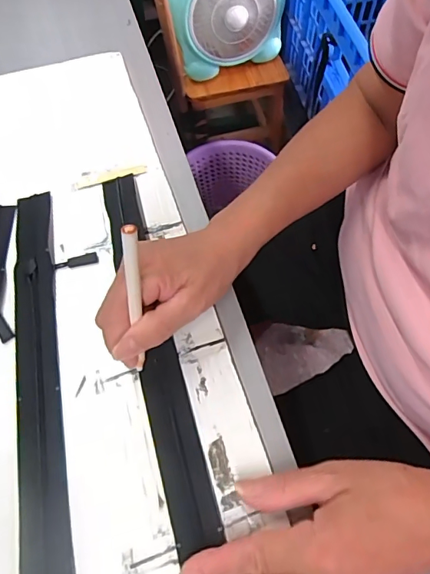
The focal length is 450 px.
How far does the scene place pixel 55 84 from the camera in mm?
517

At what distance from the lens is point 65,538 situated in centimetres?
33.5

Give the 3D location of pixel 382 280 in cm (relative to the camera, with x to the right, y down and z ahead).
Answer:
(14.5, -0.7, 38.7)

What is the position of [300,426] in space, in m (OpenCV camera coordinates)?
(0.092, 0.140, 0.508)

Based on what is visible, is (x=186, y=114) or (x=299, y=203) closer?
(x=299, y=203)

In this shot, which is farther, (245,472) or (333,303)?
(333,303)

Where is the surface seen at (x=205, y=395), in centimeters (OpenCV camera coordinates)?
(-0.5, 7.6, 36.2)

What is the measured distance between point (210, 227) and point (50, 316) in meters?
0.147

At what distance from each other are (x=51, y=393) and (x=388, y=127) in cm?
35.1

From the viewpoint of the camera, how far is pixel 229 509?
33.7 centimetres

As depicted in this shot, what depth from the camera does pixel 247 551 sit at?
0.301 metres

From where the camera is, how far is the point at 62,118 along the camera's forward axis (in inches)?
21.96

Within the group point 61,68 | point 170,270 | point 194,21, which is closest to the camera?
point 170,270

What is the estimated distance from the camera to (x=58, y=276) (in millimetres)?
399

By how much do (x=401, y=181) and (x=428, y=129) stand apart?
0.046 metres

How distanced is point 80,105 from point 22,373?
1.103 ft

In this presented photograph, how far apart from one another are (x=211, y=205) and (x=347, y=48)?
47.1 cm

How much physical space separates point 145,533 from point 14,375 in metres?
0.144

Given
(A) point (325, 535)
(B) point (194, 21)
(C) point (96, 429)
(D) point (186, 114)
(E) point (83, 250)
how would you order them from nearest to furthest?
(A) point (325, 535), (C) point (96, 429), (E) point (83, 250), (B) point (194, 21), (D) point (186, 114)

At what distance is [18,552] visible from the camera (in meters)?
0.334

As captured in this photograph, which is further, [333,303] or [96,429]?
[333,303]

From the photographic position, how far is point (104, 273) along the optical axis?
401 millimetres

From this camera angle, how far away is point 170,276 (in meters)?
0.323
